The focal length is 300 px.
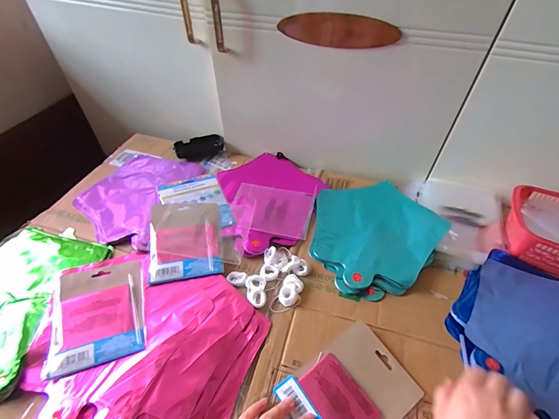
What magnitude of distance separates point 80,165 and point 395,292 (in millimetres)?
956

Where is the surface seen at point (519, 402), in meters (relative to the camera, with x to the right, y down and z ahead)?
(0.245, 0.197, 0.308)

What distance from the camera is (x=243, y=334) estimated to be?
42.3cm

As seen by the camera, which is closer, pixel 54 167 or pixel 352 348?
pixel 352 348

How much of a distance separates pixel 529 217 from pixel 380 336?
0.372m

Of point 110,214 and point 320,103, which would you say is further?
point 320,103

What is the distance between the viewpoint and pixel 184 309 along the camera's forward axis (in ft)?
1.459

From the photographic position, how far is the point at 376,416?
0.356 meters

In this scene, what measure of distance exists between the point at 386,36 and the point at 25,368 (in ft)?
2.304

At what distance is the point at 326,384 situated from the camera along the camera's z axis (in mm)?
380

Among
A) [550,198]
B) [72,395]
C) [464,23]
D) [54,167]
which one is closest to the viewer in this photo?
[72,395]

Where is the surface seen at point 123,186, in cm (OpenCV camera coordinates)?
(-32.2, -4.7, 62.8)

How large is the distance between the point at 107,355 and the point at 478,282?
549 millimetres

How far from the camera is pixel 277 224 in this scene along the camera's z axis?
555mm

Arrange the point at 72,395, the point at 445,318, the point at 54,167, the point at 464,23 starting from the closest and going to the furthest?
the point at 72,395 → the point at 445,318 → the point at 464,23 → the point at 54,167

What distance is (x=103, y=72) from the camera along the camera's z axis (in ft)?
3.580

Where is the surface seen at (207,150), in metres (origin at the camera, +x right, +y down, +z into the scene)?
(-0.173, -0.144, 0.732)

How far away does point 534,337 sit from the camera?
0.418 metres

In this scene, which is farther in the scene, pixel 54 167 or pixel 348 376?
pixel 54 167

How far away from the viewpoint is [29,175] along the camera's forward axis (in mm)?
779

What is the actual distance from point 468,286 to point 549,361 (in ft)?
0.417

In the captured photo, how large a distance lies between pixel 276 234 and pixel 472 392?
339 millimetres

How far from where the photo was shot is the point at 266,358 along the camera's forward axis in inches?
16.12
